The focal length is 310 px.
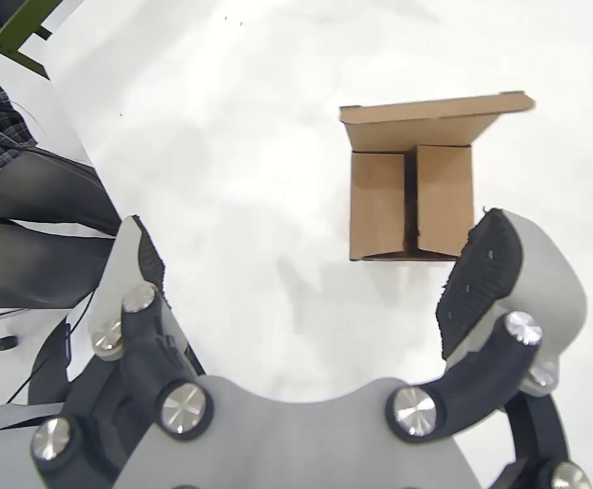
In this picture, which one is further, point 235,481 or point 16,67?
point 16,67

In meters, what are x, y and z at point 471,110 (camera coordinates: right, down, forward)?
(0.071, -0.054, 0.115)

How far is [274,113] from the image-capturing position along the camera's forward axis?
319 mm

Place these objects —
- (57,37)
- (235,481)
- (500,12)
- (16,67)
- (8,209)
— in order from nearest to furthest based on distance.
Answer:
1. (235,481)
2. (500,12)
3. (57,37)
4. (8,209)
5. (16,67)

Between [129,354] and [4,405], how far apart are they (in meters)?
0.49

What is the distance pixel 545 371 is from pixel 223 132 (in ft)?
1.11

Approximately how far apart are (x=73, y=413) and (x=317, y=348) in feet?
0.82

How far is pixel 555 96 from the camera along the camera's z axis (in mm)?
243

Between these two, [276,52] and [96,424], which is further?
[276,52]

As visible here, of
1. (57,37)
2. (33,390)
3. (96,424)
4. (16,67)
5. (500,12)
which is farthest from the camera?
(16,67)

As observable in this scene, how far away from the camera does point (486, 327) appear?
0.249ft

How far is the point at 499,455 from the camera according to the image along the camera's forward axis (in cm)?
26.7

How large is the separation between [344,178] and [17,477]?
1.345ft

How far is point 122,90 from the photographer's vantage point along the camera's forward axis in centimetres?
37.5

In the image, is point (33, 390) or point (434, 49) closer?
point (434, 49)

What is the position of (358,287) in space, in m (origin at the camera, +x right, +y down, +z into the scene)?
(0.056, 0.041, 0.299)

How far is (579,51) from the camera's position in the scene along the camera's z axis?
0.23 meters

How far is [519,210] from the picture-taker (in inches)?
10.13

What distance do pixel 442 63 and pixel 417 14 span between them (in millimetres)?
61

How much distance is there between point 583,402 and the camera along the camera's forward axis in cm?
24.8

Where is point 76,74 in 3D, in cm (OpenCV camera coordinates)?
(-30.6, -23.1, 39.7)

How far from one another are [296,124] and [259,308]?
19.3 cm

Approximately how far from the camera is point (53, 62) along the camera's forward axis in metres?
0.41
